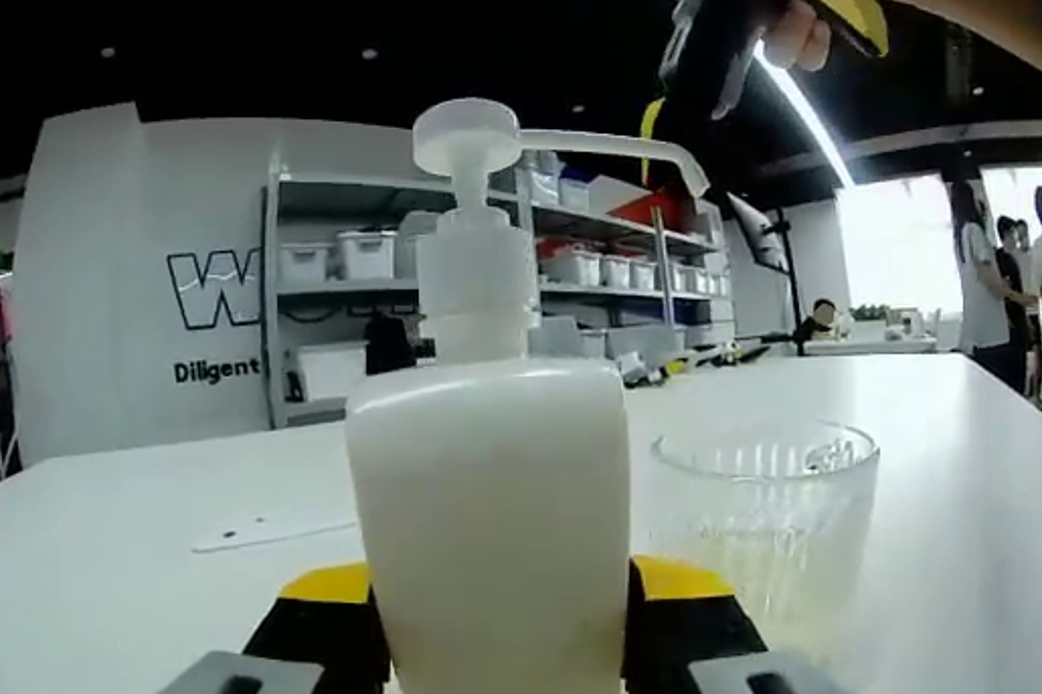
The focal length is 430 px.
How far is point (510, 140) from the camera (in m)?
0.100
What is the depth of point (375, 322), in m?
2.396
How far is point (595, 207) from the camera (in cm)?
367.2
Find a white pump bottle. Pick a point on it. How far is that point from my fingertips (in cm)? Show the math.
Where the fingertips would meet: pixel (493, 542), depth ≈ 12.4 cm
White pump bottle: pixel (488, 452), depth ≈ 7.9 cm
Forward = object depth − fingertip depth = 7.9 − 12.4 = -4.5 cm
Right of the fingertips ≈ 0.0 cm
Down from the fingertips ≈ -3.6 cm
Total distance = √(forward² + right² + down²) = √((-4.5)² + 0.0² + (-3.6)²) = 5.8 cm
